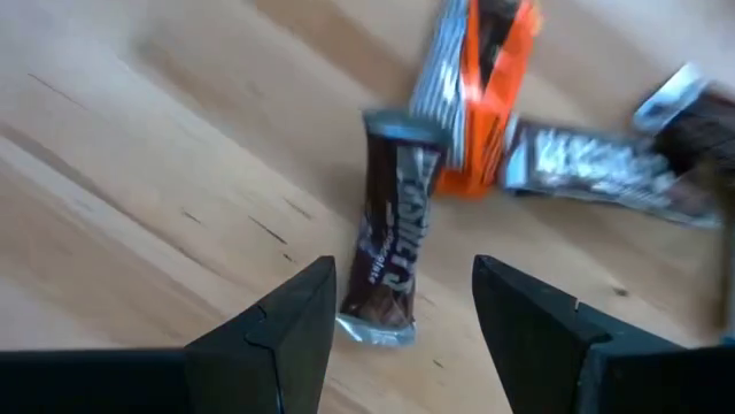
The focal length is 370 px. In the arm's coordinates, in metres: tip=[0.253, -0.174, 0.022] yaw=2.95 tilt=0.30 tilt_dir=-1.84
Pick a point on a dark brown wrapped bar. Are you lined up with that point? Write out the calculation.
Dark brown wrapped bar: at (396, 243)
Spot straight below the gripper: (404, 256)
Gap right in the image ≈ -0.003 m
Gap up in the image ≈ 0.005 m
Image right, in the arm's axes = (cos(yaw), sin(yaw)) = (cos(2.95), sin(2.95)) = (-0.982, 0.190)
Image up, in the arm's axes = (-sin(yaw), cos(yaw)) = (-0.190, -0.982)
Move = gap right × image right + gap up × image up = -0.003 × (-0.982, 0.190) + 0.005 × (-0.190, -0.982) = (0.002, -0.005) m
Goal = tip + move = (0.253, -0.174) + (0.002, -0.005) = (0.255, -0.179) m
Distance to move = √(0.002² + (-0.005)²) = 0.005 m
Lined up (within 0.02 m)? 0.005 < 0.02, so yes
